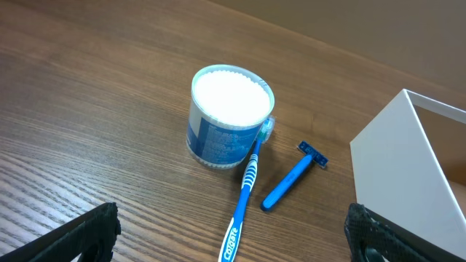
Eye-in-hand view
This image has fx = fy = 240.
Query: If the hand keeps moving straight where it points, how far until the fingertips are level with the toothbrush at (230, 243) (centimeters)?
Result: 7.5 cm.
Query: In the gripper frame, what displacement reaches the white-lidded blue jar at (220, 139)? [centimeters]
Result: 1.2 cm to the left / 3.3 cm down / 12.6 cm forward.
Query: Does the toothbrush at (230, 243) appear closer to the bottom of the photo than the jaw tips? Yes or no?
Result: Yes.
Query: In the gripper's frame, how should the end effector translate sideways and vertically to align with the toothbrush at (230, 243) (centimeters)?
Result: 0.2 cm to the left / 11.1 cm down.
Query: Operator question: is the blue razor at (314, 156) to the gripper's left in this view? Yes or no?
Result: No.
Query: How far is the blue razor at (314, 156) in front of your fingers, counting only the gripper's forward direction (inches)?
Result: 7.2 in.
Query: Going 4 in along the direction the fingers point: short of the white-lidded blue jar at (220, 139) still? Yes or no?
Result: Yes.
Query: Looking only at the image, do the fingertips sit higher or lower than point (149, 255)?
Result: Higher.
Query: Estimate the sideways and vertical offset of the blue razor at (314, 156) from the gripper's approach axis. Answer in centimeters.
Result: 10.3 cm to the right / 8.8 cm down.
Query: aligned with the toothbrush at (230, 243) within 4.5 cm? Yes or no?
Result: No.
